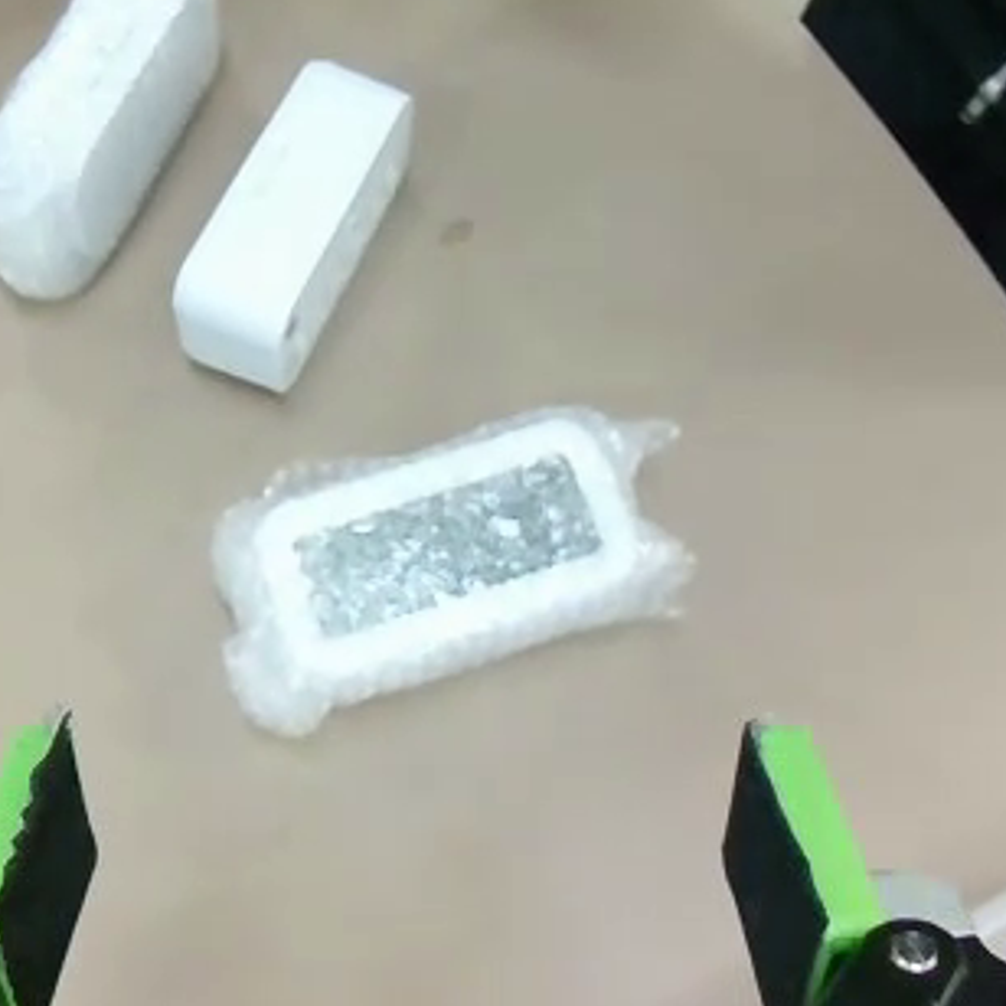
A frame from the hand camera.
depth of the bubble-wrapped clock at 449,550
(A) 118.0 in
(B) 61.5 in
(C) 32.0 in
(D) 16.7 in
(D)
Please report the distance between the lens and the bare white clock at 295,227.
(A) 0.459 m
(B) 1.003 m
(A)
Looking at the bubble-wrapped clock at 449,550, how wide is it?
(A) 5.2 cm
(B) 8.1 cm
(B)
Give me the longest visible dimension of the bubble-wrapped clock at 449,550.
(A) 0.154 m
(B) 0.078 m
(A)
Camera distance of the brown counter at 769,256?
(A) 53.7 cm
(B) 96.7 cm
(A)
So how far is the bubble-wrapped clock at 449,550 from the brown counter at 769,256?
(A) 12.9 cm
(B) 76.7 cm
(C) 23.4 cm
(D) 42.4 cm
(C)
